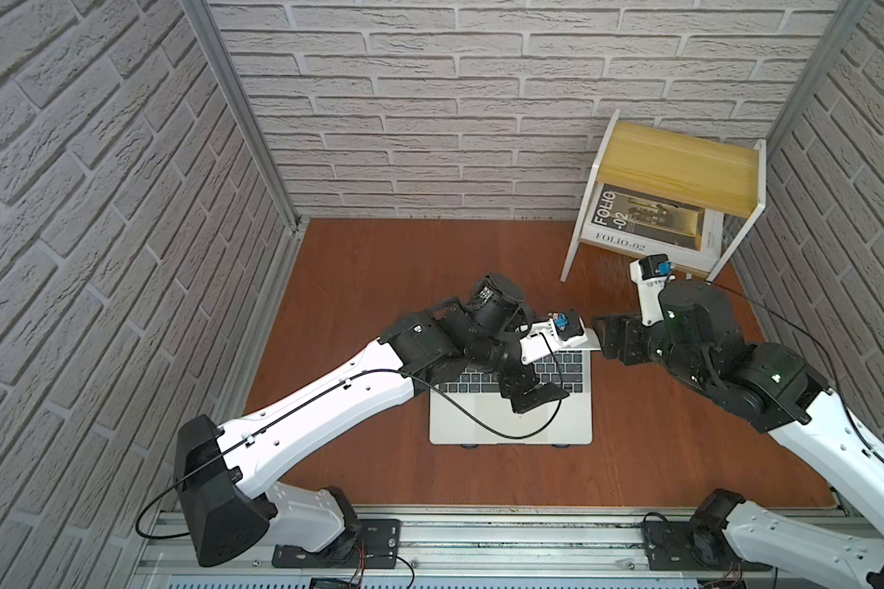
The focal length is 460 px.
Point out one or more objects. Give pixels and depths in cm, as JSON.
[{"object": "Folio 02 book", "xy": [624, 217], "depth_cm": 96.2}]
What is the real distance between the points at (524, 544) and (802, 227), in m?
0.848
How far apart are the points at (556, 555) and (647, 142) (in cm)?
77.3
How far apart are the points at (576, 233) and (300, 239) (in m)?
0.721
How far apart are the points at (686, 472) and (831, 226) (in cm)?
55.1
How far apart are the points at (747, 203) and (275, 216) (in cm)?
109.1
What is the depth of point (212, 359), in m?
0.922
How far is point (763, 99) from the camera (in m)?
0.996
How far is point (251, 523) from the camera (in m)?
0.425
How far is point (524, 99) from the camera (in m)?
1.000
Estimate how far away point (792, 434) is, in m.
0.446
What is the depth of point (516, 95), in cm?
98.7
